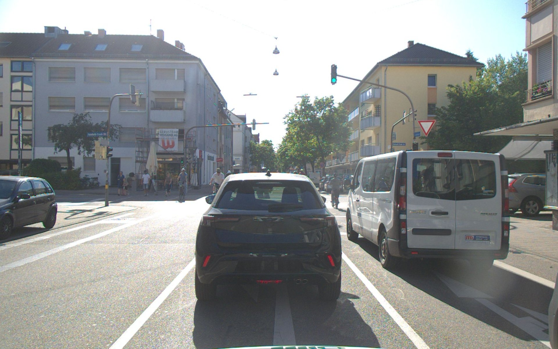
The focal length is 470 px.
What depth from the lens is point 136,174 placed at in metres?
46.3

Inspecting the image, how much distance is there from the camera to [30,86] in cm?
5000

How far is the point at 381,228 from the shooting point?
8408 millimetres

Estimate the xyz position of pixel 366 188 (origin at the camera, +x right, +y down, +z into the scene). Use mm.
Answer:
(1749, 327, 9869)

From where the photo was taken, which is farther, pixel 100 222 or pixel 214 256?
pixel 100 222

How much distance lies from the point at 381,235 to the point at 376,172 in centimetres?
124

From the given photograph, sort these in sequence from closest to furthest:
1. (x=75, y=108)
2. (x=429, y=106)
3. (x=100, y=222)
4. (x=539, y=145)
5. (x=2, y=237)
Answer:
(x=2, y=237), (x=100, y=222), (x=539, y=145), (x=75, y=108), (x=429, y=106)

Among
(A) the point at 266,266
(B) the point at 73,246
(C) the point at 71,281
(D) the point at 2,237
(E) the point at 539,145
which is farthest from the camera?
(E) the point at 539,145

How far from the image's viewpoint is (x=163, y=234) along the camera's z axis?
12.2m

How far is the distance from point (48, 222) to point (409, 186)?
11.0 metres

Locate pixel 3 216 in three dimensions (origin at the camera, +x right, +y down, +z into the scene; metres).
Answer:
(-6.63, 1.01, 11.10)

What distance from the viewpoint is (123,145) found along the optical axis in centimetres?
4648

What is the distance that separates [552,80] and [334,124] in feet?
126

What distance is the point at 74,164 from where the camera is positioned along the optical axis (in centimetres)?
4656

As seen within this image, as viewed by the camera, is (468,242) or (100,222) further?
(100,222)

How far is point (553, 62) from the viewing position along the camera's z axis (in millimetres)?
14049

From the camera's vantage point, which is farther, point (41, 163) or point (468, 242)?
point (41, 163)

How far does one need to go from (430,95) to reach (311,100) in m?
15.3

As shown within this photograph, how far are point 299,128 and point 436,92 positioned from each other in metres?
16.1

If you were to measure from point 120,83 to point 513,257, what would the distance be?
45.1 metres

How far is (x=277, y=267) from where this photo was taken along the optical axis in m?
5.35

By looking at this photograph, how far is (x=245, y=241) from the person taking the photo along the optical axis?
16.9 ft

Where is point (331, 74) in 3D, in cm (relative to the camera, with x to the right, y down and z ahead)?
(229, -441, 2228)
